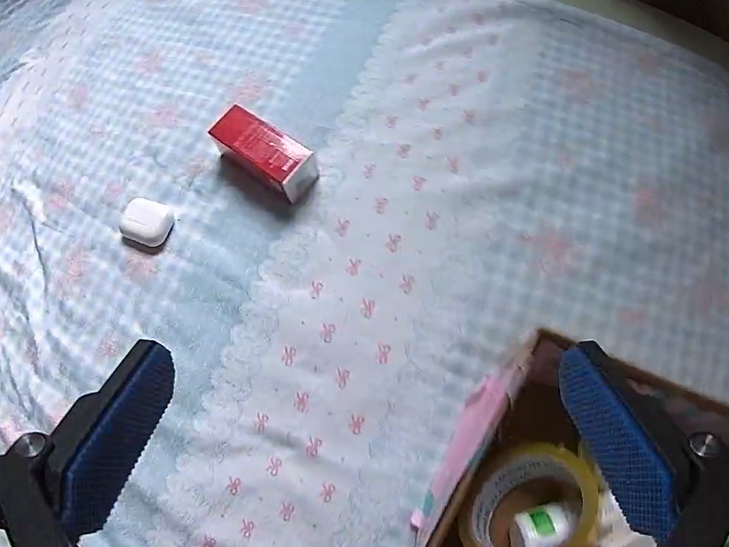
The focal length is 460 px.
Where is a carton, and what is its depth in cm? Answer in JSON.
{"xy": [264, 152], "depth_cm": 40.9}
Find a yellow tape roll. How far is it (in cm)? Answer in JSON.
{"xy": [528, 512], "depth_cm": 25.8}
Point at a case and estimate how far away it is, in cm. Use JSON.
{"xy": [147, 221], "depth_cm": 41.4}
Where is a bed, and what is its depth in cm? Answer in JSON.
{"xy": [513, 191], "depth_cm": 40.9}
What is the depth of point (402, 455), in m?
0.32
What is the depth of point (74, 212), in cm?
44.4
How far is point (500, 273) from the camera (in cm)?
37.5
